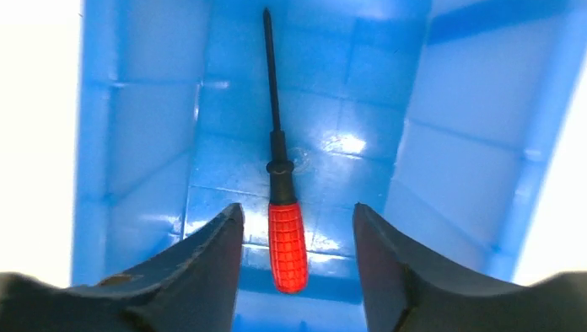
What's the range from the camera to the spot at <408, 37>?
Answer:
about 21.3 centimeters
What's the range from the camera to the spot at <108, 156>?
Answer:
about 11.5 centimeters
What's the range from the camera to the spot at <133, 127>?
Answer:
about 13.0 centimeters
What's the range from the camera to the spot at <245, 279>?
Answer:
about 23.8 centimeters
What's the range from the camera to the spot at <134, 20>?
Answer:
about 11.7 centimeters
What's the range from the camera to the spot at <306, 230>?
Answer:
about 23.7 centimeters
